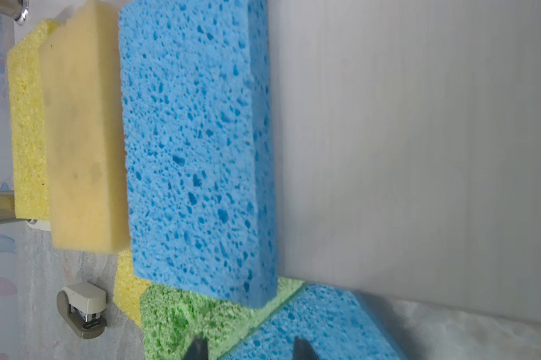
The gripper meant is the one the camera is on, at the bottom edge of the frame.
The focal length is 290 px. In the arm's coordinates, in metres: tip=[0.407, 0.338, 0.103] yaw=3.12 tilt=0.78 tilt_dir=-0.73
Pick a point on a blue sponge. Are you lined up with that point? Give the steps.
Blue sponge: pixel (195, 26)
Spot straight below the gripper: (323, 296)
Error right in the picture ≈ -0.022 m
Error up in the picture ≈ 0.109 m
Picture right, in the arm's axes = (cos(yaw), sin(yaw)) = (cos(3.12), sin(3.12)) = (-1.000, 0.022)
Picture up, in the arm's axes = (-sin(yaw), cos(yaw)) = (-0.022, -1.000)
Move = error right * picture right + error up * picture up = -0.022 * (-1.000, 0.022) + 0.109 * (-0.022, -1.000) = (0.020, -0.109) m
New position = tip + move = (0.407, 0.338) + (0.020, -0.109) = (0.427, 0.229) m
Distance to move = sqrt(0.020^2 + (-0.109)^2) = 0.111 m
Lined up (within 0.02 m)? 0.111 >= 0.02, so no
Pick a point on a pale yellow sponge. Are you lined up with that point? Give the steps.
Pale yellow sponge: pixel (24, 60)
Spot straight below the gripper: (323, 296)
Error right in the picture ≈ -0.190 m
Error up in the picture ≈ 0.139 m
Picture right, in the arm's axes = (cos(yaw), sin(yaw)) = (cos(3.12), sin(3.12)) = (-1.000, 0.022)
Picture up, in the arm's axes = (-sin(yaw), cos(yaw)) = (-0.022, -1.000)
Move = error right * picture right + error up * picture up = -0.190 * (-1.000, 0.022) + 0.139 * (-0.022, -1.000) = (0.187, -0.143) m
New position = tip + move = (0.407, 0.338) + (0.187, -0.143) = (0.594, 0.195) m
Distance to move = sqrt(0.187^2 + (-0.143)^2) = 0.235 m
Lined up (within 0.02 m)? 0.235 >= 0.02, so no
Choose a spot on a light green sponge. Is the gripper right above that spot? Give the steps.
Light green sponge: pixel (181, 314)
Spot straight below the gripper: (323, 296)
Error right in the picture ≈ -0.083 m
Error up in the picture ≈ -0.021 m
Picture right, in the arm's axes = (cos(yaw), sin(yaw)) = (cos(3.12), sin(3.12)) = (-1.000, 0.022)
Picture up, in the arm's axes = (-sin(yaw), cos(yaw)) = (-0.022, -1.000)
Move = error right * picture right + error up * picture up = -0.083 * (-1.000, 0.022) + (-0.021) * (-0.022, -1.000) = (0.083, 0.019) m
New position = tip + move = (0.407, 0.338) + (0.083, 0.019) = (0.490, 0.357) m
Distance to move = sqrt(0.083^2 + 0.019^2) = 0.085 m
Lined up (within 0.02 m)? 0.085 >= 0.02, so no
